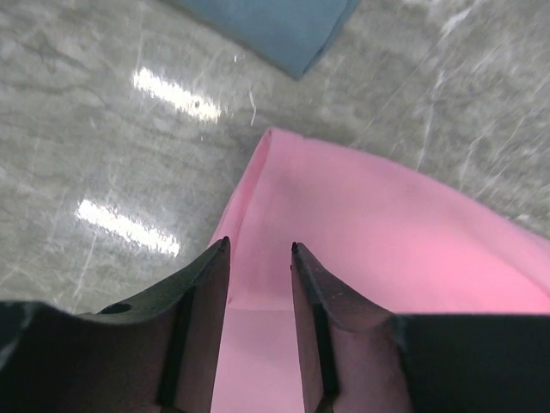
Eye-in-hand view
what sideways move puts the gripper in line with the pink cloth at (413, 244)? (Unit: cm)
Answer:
In the left-right direction, the pink cloth is displaced from the claw by 9.4 cm to the right.
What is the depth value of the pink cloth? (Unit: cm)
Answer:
The pink cloth sits 21.2 cm from the camera.
